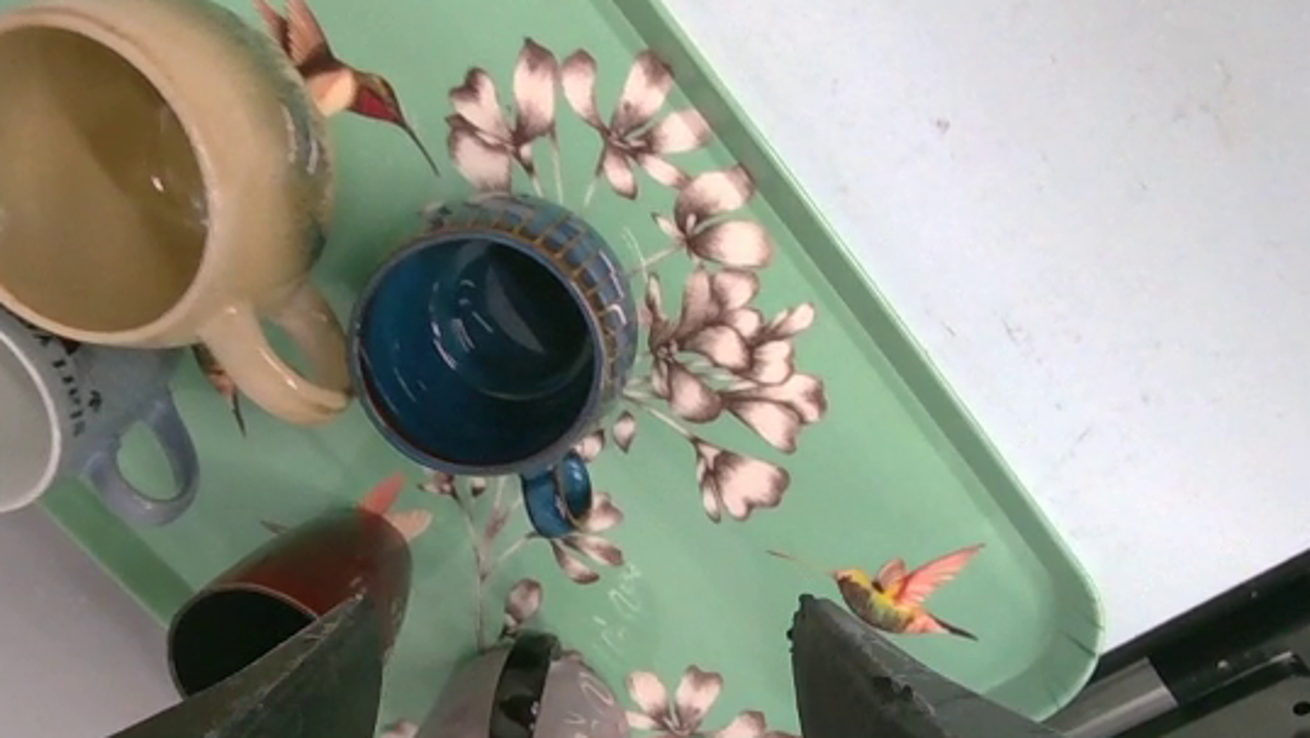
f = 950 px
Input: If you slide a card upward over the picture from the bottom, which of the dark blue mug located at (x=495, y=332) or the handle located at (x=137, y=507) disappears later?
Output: the dark blue mug
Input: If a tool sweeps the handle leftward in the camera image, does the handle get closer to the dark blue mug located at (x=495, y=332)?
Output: no
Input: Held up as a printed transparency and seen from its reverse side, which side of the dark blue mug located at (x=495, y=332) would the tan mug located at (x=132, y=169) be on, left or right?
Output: right
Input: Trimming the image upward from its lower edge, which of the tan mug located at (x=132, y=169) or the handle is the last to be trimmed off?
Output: the tan mug
